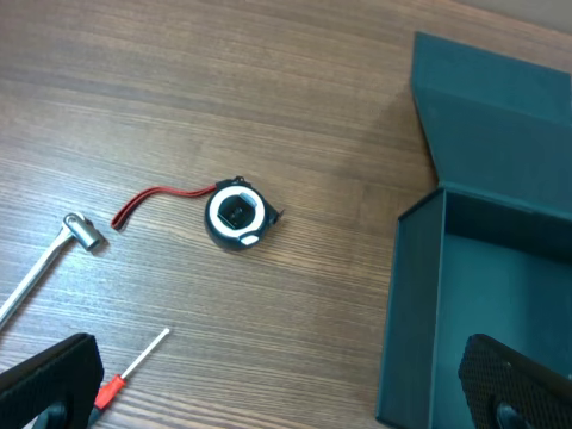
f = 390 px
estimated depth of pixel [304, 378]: 317 millimetres
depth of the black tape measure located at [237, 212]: 319 millimetres
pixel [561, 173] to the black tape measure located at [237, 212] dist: 297 millimetres
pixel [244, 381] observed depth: 310 millimetres
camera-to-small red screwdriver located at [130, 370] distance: 299 millimetres
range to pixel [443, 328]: 345 millimetres
